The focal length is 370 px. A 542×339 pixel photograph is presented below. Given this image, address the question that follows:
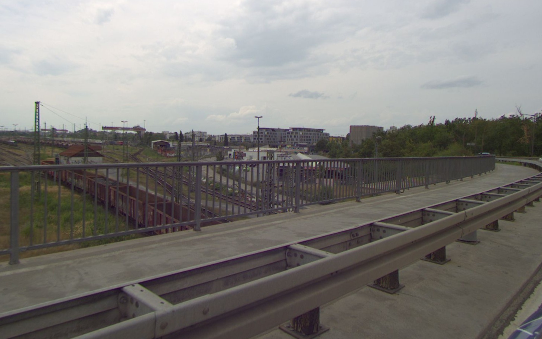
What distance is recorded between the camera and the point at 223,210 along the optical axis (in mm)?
51362

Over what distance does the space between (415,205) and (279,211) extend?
147ft

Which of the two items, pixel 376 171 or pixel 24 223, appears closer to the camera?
pixel 376 171

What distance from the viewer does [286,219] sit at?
133ft

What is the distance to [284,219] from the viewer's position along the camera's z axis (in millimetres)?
40423

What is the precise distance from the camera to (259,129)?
4410 centimetres

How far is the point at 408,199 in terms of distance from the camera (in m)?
9.48

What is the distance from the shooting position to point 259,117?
44.0 meters

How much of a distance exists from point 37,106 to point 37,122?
2.16 meters

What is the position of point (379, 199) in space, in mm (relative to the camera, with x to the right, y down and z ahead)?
(2597, 685, 9314)

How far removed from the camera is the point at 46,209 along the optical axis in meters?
44.3

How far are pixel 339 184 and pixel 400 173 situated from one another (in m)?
3.22

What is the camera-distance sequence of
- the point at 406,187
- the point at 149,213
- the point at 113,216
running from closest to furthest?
1. the point at 406,187
2. the point at 149,213
3. the point at 113,216

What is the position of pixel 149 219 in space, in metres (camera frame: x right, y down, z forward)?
(-12.29, 4.83, 36.46)

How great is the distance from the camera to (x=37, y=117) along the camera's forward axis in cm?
4898

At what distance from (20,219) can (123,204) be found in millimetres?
11759

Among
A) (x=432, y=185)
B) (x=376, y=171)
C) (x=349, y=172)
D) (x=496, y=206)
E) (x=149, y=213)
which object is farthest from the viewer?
(x=149, y=213)

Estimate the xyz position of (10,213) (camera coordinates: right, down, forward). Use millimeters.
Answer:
(-32516, 5327, 43436)

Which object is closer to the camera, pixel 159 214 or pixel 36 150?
pixel 159 214

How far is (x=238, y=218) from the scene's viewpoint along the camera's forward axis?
154ft

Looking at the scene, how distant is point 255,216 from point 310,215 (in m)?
7.17

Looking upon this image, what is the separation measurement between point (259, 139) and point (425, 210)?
36.8 meters

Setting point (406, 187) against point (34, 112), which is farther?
point (34, 112)
